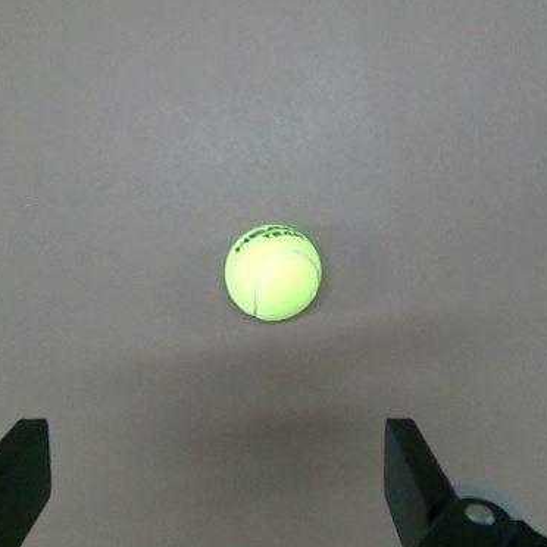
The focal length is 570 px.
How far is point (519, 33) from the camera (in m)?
0.421
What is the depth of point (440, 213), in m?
0.423
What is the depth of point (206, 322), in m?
0.430
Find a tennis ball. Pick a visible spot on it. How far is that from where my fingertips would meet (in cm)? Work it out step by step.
Where the fingertips would meet: at (218, 429), depth ≈ 16.4 cm
Tennis ball: at (274, 265), depth ≈ 37.4 cm
Ahead = object depth − fingertip depth = 37.4 − 16.4 = 21.0 cm
Right of the fingertips ≈ 2.3 cm
Down from the fingertips ≈ -2.8 cm
Total distance = √(ahead² + right² + down²) = √(21.0² + 2.3² + (-2.8)²) = 21.3 cm
